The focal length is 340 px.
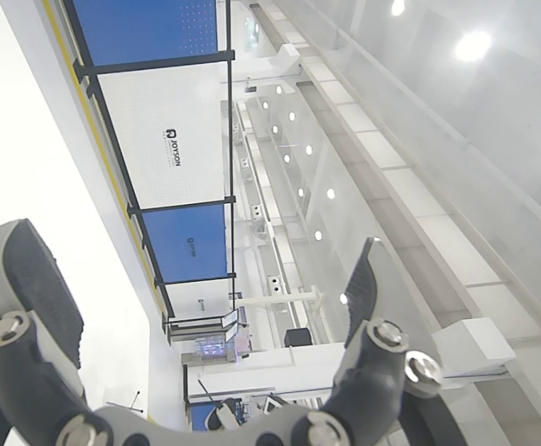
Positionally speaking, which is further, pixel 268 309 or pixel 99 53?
pixel 268 309

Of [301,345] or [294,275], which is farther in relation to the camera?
[294,275]

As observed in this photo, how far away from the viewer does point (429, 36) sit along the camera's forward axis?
4340 millimetres

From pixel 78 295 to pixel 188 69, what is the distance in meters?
2.007

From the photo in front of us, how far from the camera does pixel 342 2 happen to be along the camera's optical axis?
5.573 metres

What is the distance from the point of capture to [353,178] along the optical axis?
18.063 feet

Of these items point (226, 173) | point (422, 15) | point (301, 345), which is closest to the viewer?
point (226, 173)

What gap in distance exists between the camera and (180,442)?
59 millimetres

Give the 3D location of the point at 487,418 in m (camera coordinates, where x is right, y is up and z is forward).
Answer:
(2.193, -2.019, 3.772)

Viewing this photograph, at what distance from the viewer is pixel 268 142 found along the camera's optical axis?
23.827 ft

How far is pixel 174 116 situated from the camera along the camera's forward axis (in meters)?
2.207

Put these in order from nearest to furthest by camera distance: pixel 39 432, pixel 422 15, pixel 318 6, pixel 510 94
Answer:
pixel 39 432 → pixel 510 94 → pixel 422 15 → pixel 318 6

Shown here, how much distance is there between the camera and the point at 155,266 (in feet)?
11.000

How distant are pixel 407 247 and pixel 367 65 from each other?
2.843m

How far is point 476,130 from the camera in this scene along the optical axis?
404.4cm

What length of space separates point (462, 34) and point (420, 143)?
4.185 ft

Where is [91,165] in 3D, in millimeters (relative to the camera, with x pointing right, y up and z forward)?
(-1228, 397, 2009)

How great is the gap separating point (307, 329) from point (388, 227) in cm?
207.0

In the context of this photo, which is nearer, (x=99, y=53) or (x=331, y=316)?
(x=99, y=53)

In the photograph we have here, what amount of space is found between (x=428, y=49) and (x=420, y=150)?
48.33 inches

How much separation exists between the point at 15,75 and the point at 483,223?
468.2 centimetres

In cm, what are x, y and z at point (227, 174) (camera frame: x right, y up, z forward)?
(-36.2, 40.7, 265.8)

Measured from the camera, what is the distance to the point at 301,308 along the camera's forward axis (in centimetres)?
609.8
